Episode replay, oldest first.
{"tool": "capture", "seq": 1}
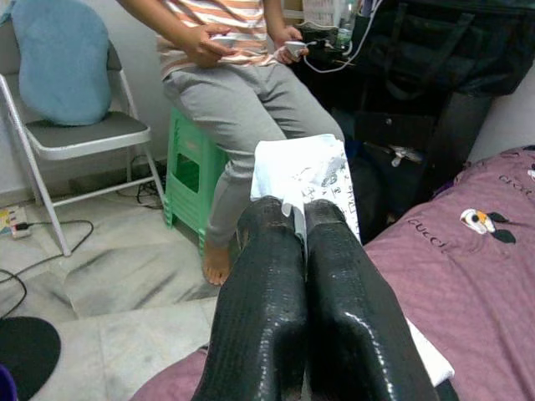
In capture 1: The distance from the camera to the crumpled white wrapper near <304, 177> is 4.6 inches.
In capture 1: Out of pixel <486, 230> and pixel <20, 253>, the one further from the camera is pixel <20, 253>.
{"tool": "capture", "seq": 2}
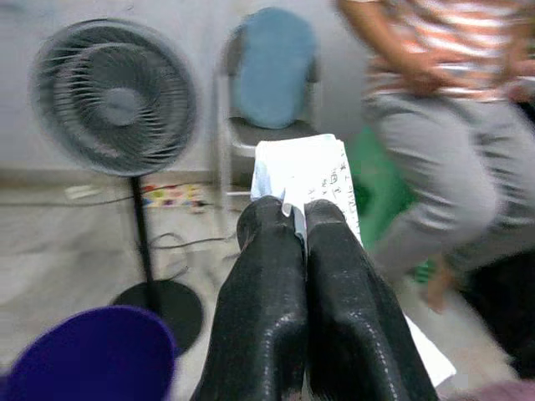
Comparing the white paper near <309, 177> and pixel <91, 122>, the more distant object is pixel <91, 122>.
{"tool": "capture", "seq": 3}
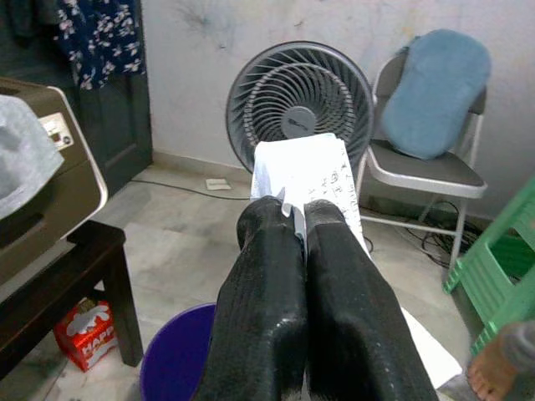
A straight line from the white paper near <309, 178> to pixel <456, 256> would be 50.1 inches long.
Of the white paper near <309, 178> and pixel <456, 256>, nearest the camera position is the white paper near <309, 178>.
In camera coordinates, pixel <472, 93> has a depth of 45.1 inches.
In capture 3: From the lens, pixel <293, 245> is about 2.8 inches away.
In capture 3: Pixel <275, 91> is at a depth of 22.3 inches.
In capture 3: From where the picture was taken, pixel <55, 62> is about 40.7 inches away.
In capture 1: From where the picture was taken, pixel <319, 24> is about 54.0 inches away.
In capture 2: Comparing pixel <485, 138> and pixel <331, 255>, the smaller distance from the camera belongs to pixel <331, 255>.
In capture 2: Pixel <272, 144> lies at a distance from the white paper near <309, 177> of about 0.7 inches.
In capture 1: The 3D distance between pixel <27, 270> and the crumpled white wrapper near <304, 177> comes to 50.7 inches.
